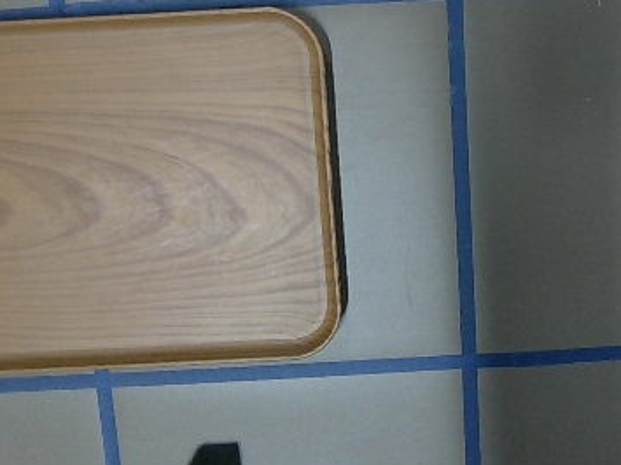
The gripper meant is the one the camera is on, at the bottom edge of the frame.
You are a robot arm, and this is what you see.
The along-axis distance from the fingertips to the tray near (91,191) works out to 35.6 centimeters.
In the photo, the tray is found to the left of the gripper.
